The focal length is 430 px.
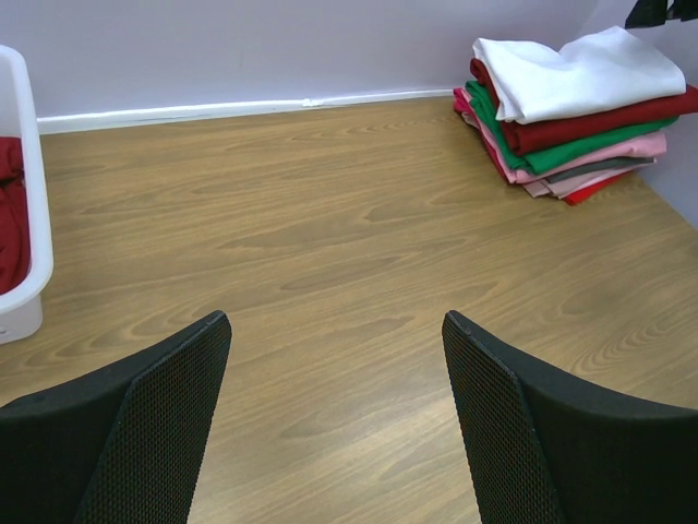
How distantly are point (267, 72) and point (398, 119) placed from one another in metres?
0.223

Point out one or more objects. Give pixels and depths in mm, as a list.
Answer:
- dark red shirt [611,120]: 599 mm
- green shirt [567,147]: 614 mm
- pink shirt [635,146]: 646 mm

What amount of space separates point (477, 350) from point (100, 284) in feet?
1.408

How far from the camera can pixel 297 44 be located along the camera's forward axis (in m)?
0.620

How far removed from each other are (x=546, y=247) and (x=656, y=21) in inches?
12.74

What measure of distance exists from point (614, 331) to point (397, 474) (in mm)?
346

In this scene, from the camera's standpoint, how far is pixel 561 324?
1.719 feet

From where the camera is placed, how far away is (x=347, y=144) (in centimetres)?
64.6

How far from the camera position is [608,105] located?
0.577m

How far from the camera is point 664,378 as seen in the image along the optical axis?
508 mm

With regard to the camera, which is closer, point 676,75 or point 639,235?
point 676,75

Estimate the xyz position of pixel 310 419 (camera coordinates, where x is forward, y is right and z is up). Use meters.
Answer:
(0.394, -0.038, -0.141)

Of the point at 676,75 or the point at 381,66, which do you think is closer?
the point at 676,75

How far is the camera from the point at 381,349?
0.453 meters

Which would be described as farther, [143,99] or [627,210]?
[627,210]

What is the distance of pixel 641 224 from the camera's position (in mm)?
684

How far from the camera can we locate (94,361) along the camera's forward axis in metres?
0.385

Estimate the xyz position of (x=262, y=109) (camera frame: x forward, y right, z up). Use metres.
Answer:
(0.656, -0.138, 0.243)
